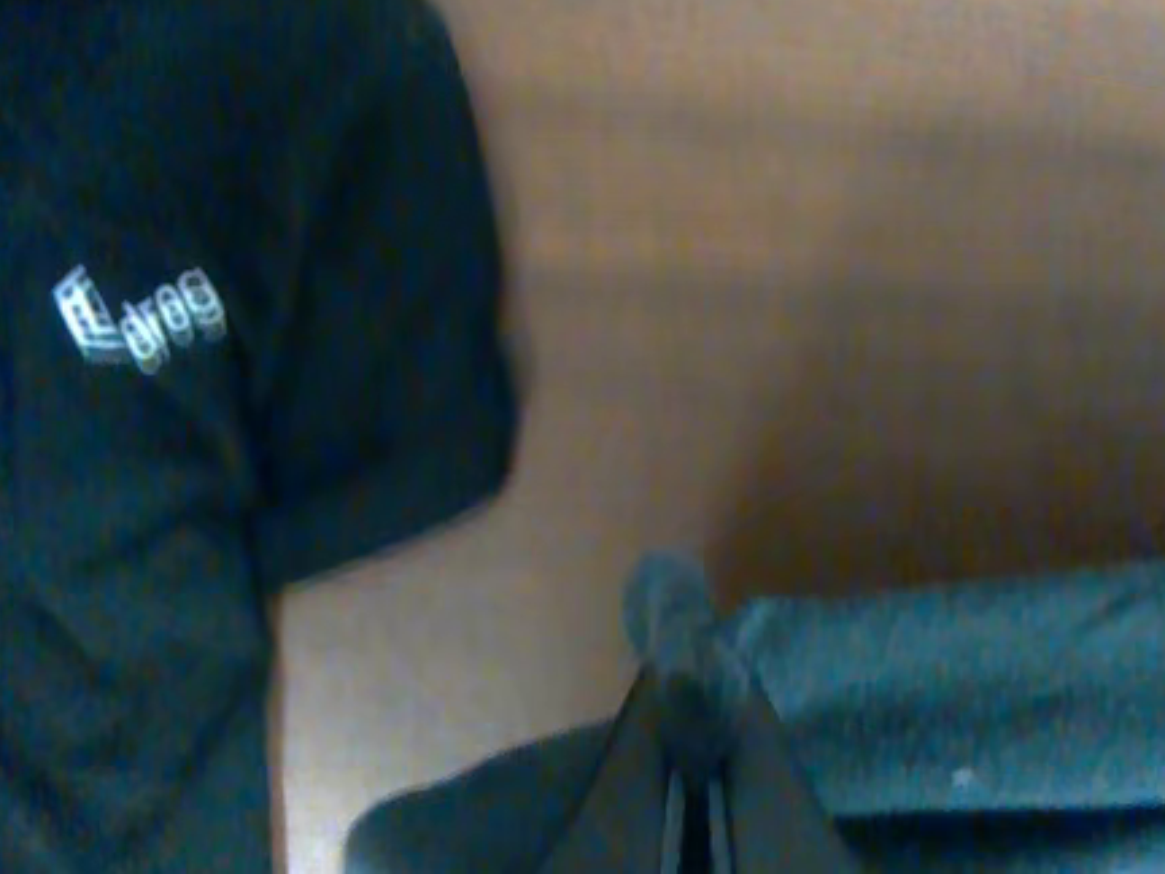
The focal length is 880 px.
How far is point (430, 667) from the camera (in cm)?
25.8
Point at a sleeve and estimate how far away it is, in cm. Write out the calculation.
Position in the image: (384, 405)
Edge pixels: (384, 545), (394, 27)
Size in pixels = sqrt((394 - 384)^2 + (545 - 27)^2) = 518 px
True size: about 14.6 cm
Distance = focal length * true size / size in pixels = 880 * 14.6 / 518 = 24.8 cm
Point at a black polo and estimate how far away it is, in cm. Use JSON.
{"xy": [179, 397], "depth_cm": 23.9}
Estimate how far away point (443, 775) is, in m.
0.258
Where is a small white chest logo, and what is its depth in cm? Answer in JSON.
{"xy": [179, 316], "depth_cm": 23.9}
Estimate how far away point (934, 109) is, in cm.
26.0
